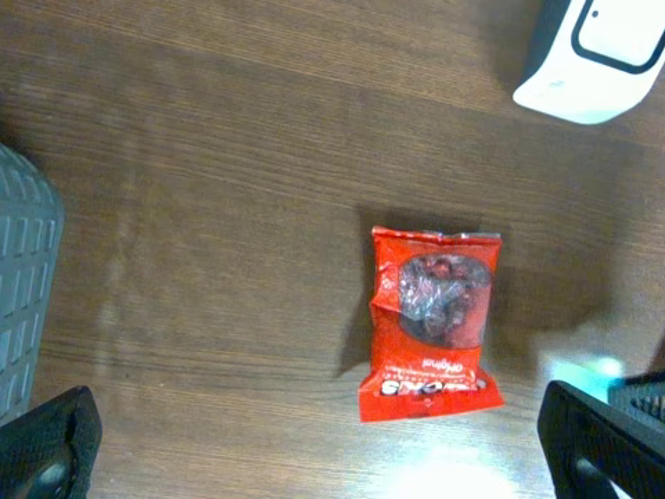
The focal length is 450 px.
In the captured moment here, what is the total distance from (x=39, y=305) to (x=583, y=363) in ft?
1.551

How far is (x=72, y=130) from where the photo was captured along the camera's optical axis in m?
0.363

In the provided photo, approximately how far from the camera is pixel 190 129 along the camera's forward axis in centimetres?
37.4

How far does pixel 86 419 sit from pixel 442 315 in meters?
0.314

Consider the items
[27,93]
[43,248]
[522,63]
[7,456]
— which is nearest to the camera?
[7,456]

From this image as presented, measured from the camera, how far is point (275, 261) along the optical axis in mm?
386

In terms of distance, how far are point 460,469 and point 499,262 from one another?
0.193m

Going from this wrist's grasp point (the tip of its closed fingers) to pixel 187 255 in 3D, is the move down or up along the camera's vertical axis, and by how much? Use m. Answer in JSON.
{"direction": "up", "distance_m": 0.029}

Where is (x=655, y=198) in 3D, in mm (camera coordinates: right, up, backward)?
(304, 48, -425)

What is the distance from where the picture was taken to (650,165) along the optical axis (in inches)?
16.64

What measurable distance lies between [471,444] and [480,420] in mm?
23

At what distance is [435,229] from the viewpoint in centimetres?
40.1

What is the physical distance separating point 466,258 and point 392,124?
13.2 cm

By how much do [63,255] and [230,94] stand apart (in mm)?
193

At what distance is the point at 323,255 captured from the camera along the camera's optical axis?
39.1 cm

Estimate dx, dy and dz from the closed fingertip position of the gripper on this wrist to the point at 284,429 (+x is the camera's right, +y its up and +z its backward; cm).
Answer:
(-3.9, -12.3, -29.7)

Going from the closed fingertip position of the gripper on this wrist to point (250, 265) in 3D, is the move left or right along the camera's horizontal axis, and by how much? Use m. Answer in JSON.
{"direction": "left", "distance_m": 0.068}

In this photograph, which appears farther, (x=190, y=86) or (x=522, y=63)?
(x=522, y=63)

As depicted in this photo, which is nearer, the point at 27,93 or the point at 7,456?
the point at 7,456

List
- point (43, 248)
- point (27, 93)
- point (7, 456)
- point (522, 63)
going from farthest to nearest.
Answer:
point (522, 63), point (27, 93), point (43, 248), point (7, 456)

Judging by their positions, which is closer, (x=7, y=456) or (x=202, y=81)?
(x=7, y=456)

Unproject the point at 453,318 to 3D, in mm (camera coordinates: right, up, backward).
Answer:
(99, -56, -370)

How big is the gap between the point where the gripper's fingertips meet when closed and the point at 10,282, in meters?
0.257

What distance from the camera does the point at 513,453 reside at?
0.418 m

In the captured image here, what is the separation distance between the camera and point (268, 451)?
1.284 feet

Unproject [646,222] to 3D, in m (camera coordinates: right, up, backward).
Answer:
(0.295, 0.025, -0.424)

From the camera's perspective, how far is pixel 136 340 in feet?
1.230
